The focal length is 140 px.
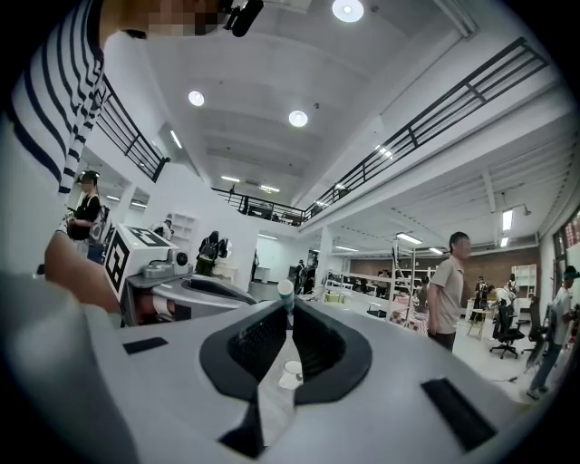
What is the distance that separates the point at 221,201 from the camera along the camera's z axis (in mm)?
3745

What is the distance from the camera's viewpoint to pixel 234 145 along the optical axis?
527.1 centimetres

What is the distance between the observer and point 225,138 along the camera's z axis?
4881mm

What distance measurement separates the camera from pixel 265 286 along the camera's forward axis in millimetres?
5188

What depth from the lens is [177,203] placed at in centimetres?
329.4

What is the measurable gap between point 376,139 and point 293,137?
3.06 meters

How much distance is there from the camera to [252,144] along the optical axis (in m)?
5.19

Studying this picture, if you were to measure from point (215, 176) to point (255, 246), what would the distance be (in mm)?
6659

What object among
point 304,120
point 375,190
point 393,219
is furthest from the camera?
point 304,120

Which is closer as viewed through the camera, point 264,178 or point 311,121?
point 311,121

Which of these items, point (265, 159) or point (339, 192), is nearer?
point (339, 192)

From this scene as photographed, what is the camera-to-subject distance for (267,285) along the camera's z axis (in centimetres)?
565.0

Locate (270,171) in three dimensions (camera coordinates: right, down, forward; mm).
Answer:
(-1096, -3228, 6745)

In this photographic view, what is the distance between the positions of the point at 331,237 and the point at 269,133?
14.817 feet

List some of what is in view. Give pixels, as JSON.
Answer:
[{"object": "cup", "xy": [292, 367]}, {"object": "straw", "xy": [285, 293]}]

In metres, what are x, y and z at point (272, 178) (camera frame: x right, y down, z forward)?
(-1.071, -3.047, 7.295)

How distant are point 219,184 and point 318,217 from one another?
7.64 metres

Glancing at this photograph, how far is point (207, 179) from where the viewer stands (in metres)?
7.15
